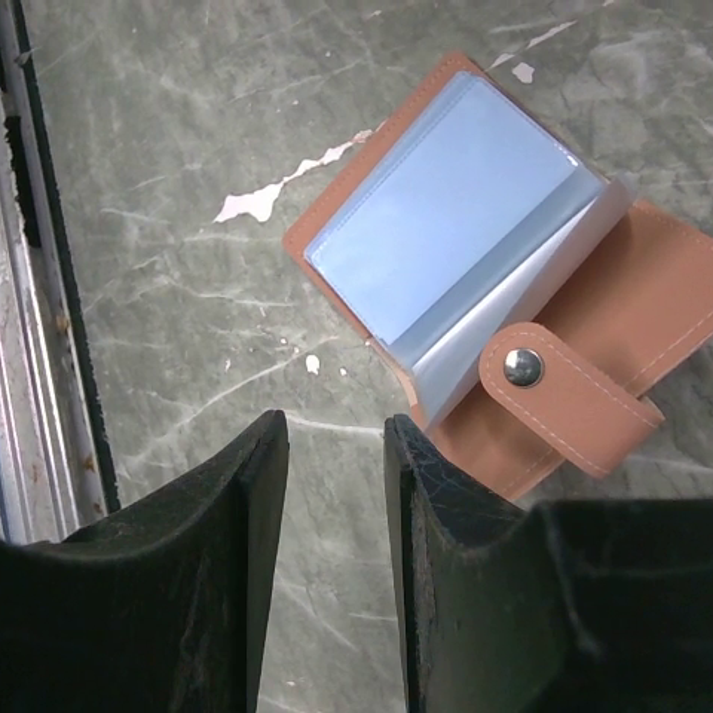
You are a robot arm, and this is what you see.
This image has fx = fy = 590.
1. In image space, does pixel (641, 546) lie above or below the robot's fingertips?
below
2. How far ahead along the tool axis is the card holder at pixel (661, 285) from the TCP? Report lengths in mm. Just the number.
31
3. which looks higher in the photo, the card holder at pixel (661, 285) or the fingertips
the card holder at pixel (661, 285)
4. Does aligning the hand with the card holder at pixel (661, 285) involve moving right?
yes
